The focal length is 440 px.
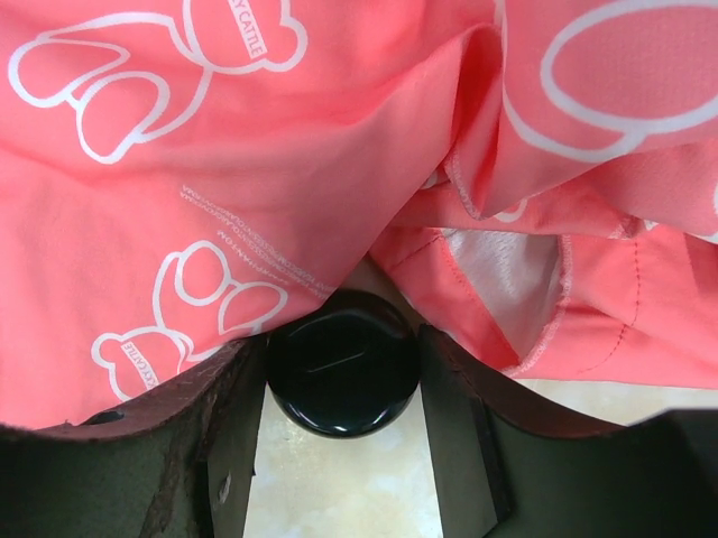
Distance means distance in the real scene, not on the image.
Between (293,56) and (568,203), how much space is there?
3.13 inches

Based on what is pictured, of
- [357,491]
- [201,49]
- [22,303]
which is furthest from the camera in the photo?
[357,491]

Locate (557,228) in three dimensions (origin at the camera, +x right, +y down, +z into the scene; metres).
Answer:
(0.055, -0.012, 0.121)

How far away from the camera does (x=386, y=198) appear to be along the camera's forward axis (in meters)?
0.099

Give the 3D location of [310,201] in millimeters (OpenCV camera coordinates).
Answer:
(-11, -16, 98)

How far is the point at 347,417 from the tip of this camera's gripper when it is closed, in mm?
28

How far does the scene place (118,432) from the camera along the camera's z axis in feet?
0.203

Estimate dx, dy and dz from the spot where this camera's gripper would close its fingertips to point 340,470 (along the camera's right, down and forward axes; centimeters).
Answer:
(-0.3, 5.2, 1.1)

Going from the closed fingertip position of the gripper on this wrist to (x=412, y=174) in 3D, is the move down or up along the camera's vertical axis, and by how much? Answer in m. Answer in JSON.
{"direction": "up", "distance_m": 0.042}

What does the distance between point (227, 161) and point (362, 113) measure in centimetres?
3.1

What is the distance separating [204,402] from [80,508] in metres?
0.034

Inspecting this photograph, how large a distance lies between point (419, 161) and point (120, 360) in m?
0.096

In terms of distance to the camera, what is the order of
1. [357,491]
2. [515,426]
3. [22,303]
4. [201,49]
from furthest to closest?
[357,491] > [22,303] > [201,49] > [515,426]

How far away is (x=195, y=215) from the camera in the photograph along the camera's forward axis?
0.335 ft

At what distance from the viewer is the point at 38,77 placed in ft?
0.312

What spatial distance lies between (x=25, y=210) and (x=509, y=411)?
123 millimetres

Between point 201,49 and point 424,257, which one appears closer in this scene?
point 201,49

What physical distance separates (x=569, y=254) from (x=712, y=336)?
0.052 meters

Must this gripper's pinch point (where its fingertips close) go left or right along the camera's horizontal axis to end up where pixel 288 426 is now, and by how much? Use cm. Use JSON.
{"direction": "left", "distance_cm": 2.1}

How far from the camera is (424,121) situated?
9.1 centimetres

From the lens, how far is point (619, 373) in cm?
14.1

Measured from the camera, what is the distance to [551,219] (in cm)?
12.0

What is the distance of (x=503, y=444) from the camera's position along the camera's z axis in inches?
2.76

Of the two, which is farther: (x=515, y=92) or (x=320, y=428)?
(x=320, y=428)

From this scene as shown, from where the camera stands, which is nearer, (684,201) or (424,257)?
(684,201)

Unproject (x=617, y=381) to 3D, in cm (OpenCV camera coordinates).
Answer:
(8.5, 3.6, 14.3)

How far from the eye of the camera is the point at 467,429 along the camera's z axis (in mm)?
90
